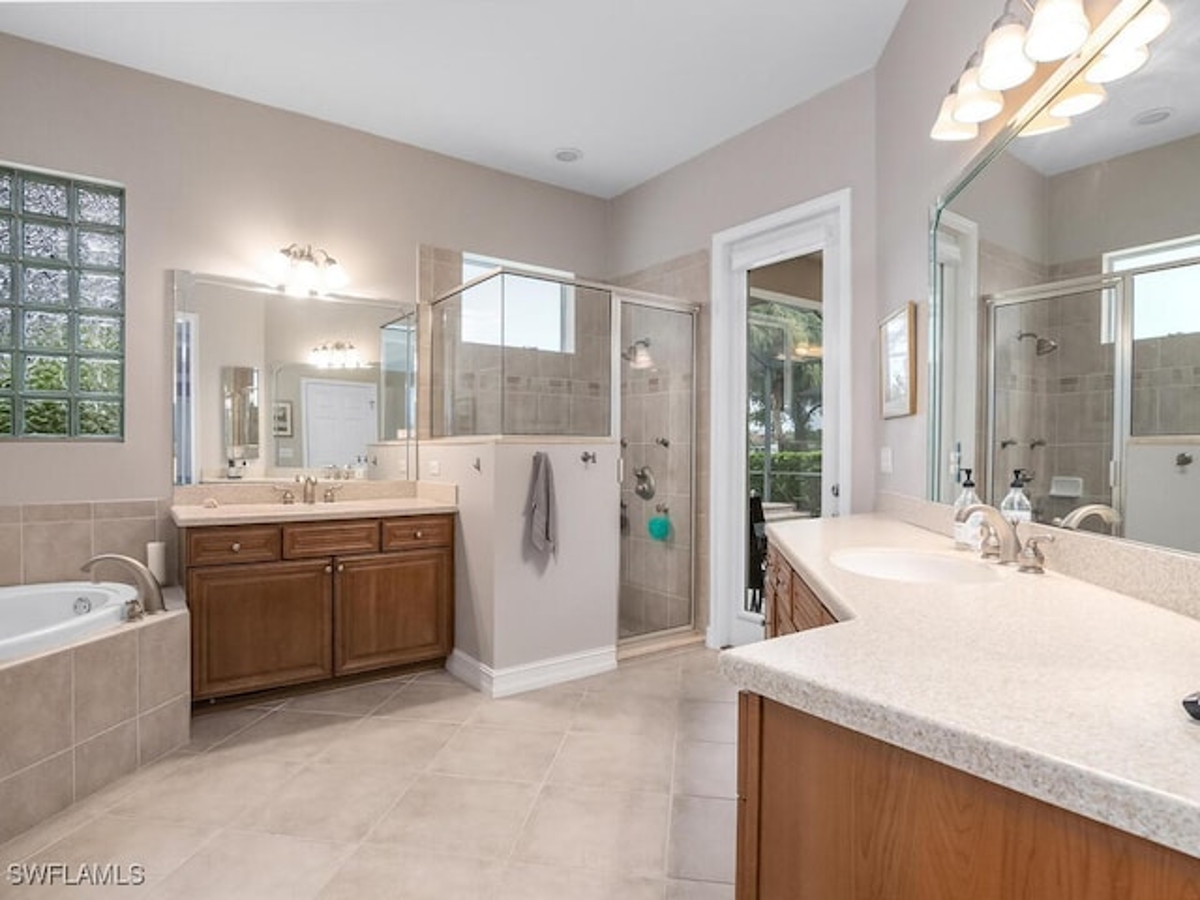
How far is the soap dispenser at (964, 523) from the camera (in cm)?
175.6
